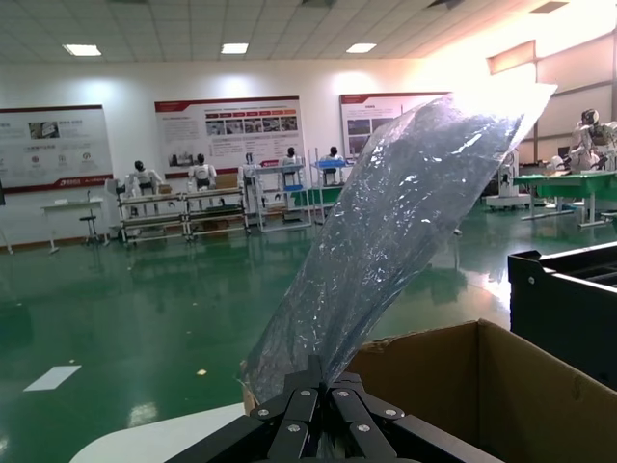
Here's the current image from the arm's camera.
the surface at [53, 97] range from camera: 6.3 m
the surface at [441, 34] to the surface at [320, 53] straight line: 2.2 m
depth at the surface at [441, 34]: 6.9 m
